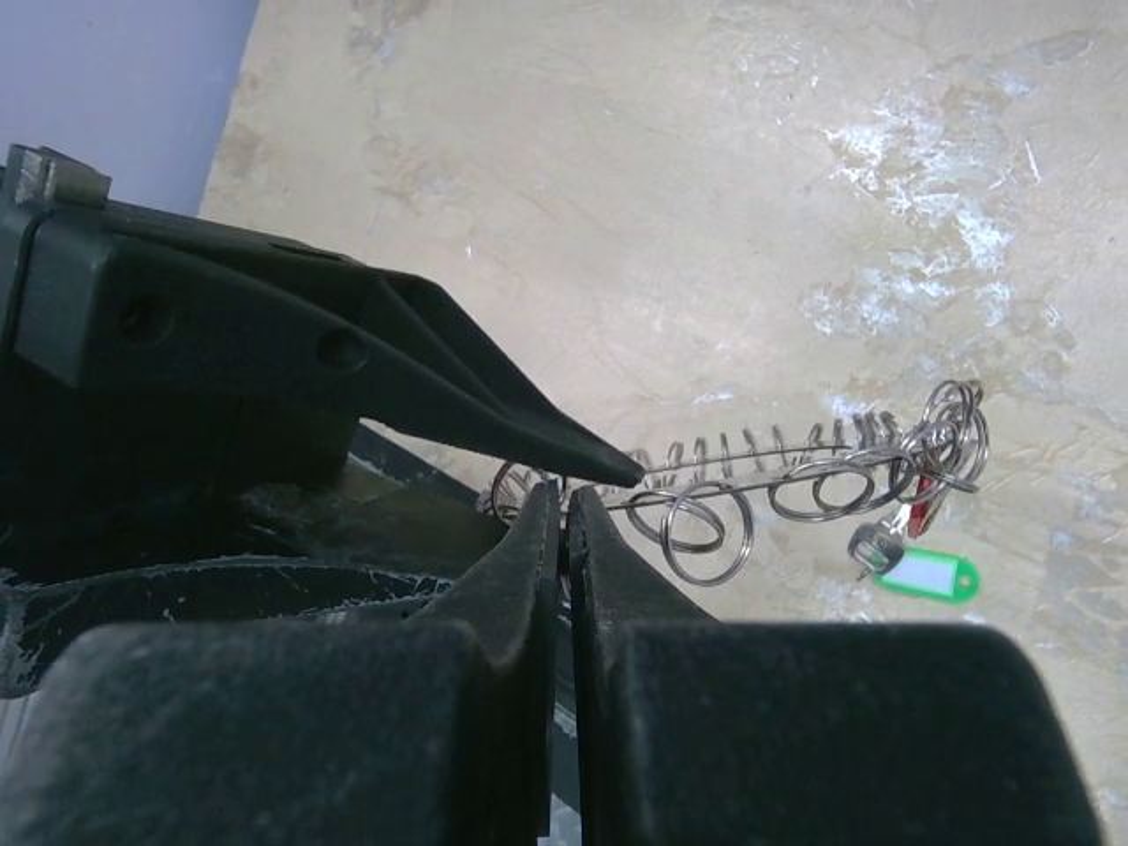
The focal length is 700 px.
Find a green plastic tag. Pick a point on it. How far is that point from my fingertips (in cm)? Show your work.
Where the fingertips would meet: pixel (570, 505), depth: about 15.0 cm
Green plastic tag: pixel (942, 577), depth: about 33.4 cm
Forward = object depth - fingertip depth = 33.4 - 15.0 = 18.4 cm
Right of the fingertips: about 17.9 cm
Down from the fingertips: about 5.5 cm
Distance = sqrt(forward^2 + right^2 + down^2) = sqrt(18.4^2 + 17.9^2 + 5.5^2) = 26.3 cm
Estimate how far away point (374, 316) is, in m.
0.163
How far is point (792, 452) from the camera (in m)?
0.368
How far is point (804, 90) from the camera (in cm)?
36.7
